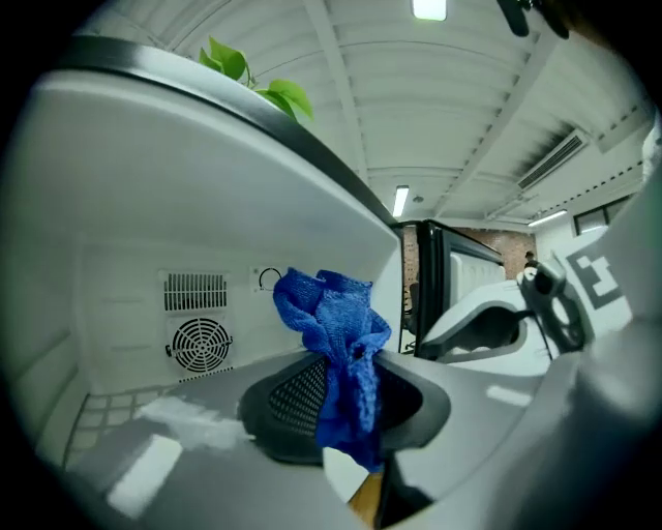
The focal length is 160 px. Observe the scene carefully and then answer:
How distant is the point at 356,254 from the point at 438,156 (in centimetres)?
266.1

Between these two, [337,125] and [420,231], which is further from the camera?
[337,125]

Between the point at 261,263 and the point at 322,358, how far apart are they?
214 millimetres

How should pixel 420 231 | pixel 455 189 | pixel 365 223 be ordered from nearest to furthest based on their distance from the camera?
pixel 365 223 → pixel 420 231 → pixel 455 189

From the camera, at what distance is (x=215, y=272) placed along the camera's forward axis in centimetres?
19.5

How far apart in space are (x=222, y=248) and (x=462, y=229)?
4344 mm

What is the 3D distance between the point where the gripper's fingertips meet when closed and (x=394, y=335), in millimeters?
115

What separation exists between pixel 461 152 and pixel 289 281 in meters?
2.841

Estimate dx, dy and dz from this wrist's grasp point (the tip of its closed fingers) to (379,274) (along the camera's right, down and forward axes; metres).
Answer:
(0.050, -0.045, 0.098)

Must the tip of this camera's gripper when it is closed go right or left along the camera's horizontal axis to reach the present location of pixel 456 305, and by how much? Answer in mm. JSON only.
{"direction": "right", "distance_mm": 107}

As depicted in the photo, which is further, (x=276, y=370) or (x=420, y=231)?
(x=420, y=231)

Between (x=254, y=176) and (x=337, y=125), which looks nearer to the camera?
(x=254, y=176)

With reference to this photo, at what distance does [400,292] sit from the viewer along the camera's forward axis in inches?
7.71

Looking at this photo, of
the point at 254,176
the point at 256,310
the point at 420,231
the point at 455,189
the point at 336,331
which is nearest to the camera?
the point at 254,176

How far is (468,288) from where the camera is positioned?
232 mm

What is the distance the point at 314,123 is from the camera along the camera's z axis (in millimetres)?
1453

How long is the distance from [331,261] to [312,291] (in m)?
0.149

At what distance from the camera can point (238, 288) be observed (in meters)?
0.223

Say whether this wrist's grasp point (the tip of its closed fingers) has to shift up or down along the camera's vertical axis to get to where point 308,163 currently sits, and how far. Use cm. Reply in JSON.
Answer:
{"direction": "up", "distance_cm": 10.4}

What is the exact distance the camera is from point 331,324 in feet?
0.316

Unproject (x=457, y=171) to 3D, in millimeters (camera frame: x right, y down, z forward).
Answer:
(1991, -1609, 1940)

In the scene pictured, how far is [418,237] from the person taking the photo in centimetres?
19.1

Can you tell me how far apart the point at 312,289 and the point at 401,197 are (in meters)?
2.814

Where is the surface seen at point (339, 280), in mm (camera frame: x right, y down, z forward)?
(2, 8, 105)

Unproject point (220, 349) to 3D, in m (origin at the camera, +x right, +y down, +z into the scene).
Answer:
(-0.170, 0.118, 0.184)

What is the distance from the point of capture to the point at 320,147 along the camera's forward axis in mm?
72

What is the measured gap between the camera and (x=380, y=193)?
9.735 ft
